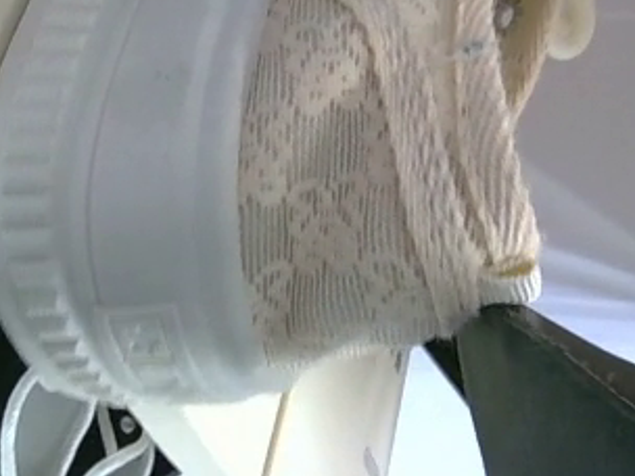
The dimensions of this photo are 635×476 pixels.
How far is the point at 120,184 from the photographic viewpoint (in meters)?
0.121

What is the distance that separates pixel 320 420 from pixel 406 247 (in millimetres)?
245

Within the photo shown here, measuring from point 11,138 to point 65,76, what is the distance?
1.3 centimetres

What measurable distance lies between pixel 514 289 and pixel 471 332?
0.012 meters

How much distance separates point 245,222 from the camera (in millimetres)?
125

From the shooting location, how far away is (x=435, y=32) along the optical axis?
0.133 meters

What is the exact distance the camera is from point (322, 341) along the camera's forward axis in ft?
0.448

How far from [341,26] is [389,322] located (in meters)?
0.048

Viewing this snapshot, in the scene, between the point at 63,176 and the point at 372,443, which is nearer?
the point at 63,176

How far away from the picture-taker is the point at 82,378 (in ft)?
0.446

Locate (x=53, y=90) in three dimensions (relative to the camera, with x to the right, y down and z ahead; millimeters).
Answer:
(-42, -23, 124)

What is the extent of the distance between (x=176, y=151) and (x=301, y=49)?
0.026m

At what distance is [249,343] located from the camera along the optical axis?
0.426 ft

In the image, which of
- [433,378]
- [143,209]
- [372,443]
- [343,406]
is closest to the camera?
[143,209]

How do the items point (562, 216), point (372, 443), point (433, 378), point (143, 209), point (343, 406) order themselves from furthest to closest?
point (433, 378), point (562, 216), point (372, 443), point (343, 406), point (143, 209)

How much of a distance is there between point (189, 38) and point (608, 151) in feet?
1.263

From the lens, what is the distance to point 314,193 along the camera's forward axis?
128mm

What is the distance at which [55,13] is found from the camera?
0.129m

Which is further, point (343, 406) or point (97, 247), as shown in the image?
point (343, 406)

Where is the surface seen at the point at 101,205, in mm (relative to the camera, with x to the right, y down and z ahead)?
(-33, -5, 121)

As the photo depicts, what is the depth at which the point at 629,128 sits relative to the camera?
446mm

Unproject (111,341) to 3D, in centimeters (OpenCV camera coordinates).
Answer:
(-3.3, 1.7, 12.9)
